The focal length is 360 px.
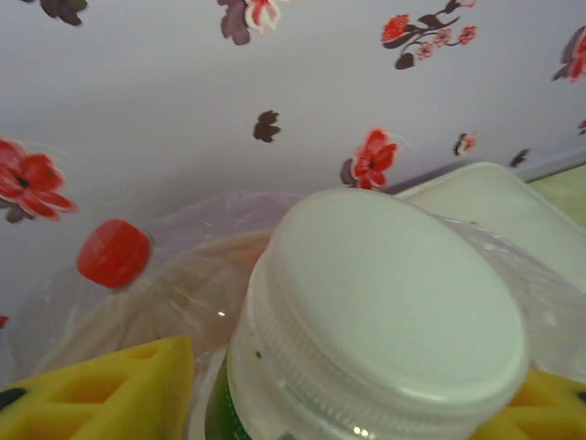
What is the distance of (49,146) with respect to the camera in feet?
1.16

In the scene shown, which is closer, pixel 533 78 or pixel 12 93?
pixel 12 93

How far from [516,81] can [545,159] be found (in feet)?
0.75

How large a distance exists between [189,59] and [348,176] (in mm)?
269

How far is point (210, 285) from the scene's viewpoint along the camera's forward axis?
21.9cm

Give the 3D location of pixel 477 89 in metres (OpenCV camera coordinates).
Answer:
(0.245, -0.173, 0.474)

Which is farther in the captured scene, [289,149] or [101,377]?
[289,149]

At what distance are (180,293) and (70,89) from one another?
0.24m

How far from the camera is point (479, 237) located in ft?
1.45

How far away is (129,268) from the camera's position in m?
0.21

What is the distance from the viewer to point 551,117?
0.56m

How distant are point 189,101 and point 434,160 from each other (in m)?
0.38

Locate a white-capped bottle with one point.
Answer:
[385, 312]

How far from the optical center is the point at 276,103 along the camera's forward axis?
39.9 centimetres

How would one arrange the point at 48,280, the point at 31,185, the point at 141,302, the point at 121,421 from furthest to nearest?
1. the point at 48,280
2. the point at 31,185
3. the point at 141,302
4. the point at 121,421

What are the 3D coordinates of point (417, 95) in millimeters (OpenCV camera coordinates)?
(158, -156, 452)

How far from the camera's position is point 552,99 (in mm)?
534

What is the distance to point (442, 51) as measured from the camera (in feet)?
1.36
